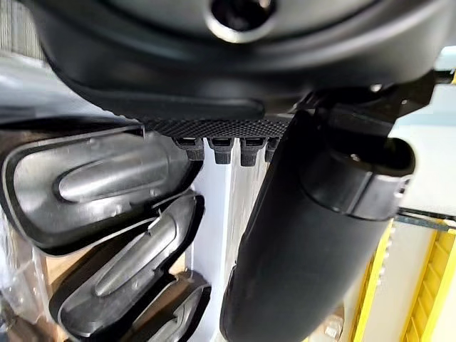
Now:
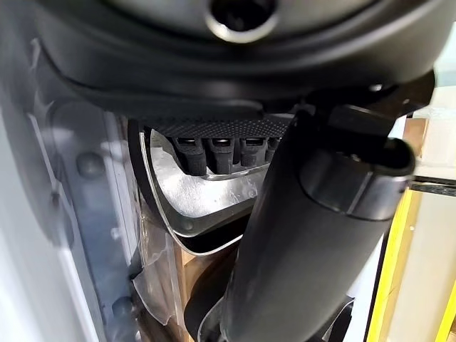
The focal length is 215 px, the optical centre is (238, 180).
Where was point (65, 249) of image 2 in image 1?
out of view
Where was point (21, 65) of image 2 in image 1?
out of view
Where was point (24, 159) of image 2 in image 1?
out of view
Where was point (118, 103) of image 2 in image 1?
on the gripper
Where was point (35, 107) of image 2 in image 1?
out of view
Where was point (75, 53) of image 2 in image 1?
on the gripper
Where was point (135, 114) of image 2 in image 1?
on the gripper
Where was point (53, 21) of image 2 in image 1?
on the gripper
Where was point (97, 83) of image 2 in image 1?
on the gripper
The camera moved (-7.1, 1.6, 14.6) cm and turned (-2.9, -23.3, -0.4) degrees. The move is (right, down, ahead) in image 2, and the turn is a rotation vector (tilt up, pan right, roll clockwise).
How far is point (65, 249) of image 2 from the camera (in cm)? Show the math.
In image 1: out of view, so can't triangulate
Depth by eye ≈ 16.9 cm
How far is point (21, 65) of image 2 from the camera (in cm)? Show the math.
In image 1: out of view, so can't triangulate
Depth by eye ≈ 11.3 cm
